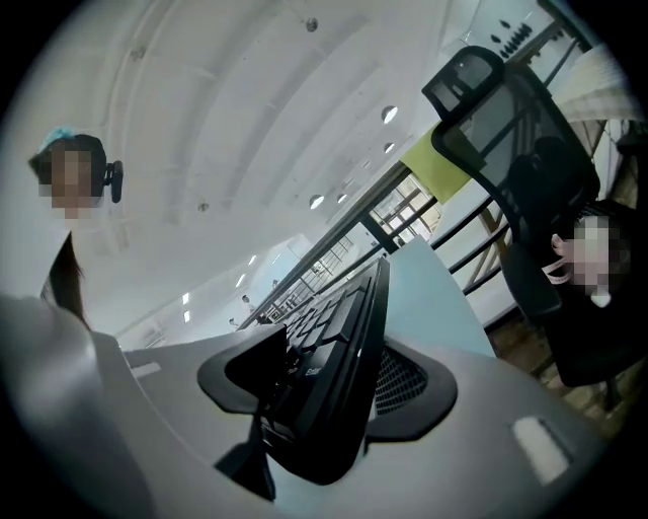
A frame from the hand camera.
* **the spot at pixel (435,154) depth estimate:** 19.4 inches.
